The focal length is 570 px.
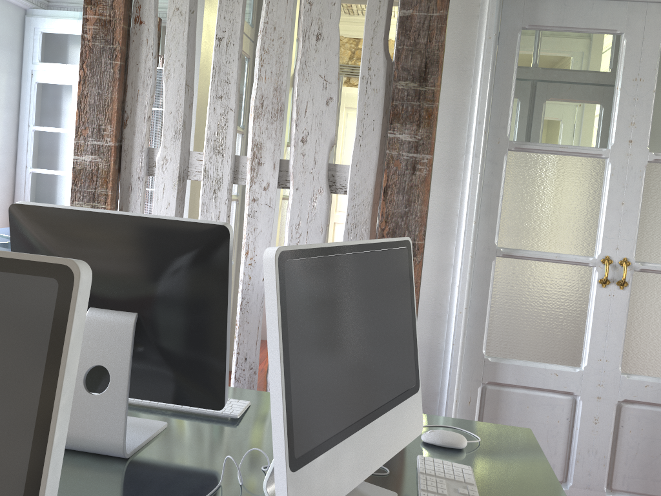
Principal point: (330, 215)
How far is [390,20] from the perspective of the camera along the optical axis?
2.23m

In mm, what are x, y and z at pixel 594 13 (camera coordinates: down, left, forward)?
(-750, -981, 2122)

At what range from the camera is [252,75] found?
3.73 meters

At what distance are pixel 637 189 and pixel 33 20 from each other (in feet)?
19.1

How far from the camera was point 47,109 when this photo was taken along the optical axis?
20.3ft

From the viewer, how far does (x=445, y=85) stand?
2.16 meters

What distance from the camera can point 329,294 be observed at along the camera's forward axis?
94 centimetres

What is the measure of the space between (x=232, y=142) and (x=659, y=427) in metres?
1.99

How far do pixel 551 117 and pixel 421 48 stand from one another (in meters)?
0.56

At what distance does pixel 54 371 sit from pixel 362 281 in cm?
58

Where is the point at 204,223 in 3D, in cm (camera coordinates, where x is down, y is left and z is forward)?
(2, 25, 115)

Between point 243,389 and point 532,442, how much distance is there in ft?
2.47

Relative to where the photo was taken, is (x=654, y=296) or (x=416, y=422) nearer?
(x=416, y=422)

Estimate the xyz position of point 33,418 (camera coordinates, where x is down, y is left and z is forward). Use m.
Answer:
(0.20, 0.29, 0.56)

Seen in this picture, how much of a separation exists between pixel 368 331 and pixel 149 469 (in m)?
0.51

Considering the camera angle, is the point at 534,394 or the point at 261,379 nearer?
the point at 534,394

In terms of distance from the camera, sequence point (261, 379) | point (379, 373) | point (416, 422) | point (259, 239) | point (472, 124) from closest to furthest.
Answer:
point (379, 373) < point (416, 422) < point (472, 124) < point (259, 239) < point (261, 379)

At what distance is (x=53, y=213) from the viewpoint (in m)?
1.19

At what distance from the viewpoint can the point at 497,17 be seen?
2111 millimetres

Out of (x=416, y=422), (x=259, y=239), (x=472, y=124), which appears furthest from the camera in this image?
(x=259, y=239)

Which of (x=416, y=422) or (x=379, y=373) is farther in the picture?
(x=416, y=422)

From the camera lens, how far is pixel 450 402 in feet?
7.16

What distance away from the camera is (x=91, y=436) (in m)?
1.12
